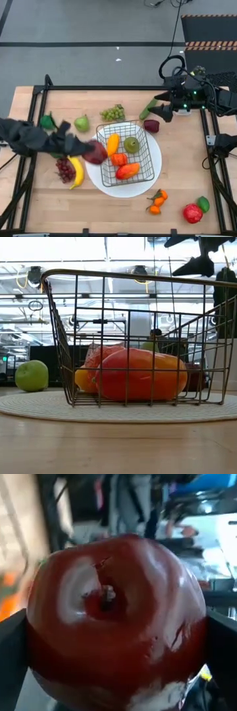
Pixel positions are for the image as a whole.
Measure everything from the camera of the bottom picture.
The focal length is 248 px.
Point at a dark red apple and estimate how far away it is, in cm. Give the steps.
Position in the image: (116, 620)
Edge pixels: (27, 624), (206, 624)
Size in pixels = 206 − 27 = 179 px
Real size ≈ 6.5 cm
Depth = focal length × real size ÷ size in pixels = 248 × 6.5 ÷ 179 = 9.0 cm
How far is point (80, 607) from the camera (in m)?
0.086
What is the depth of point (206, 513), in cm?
431.5
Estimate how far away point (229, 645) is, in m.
0.083
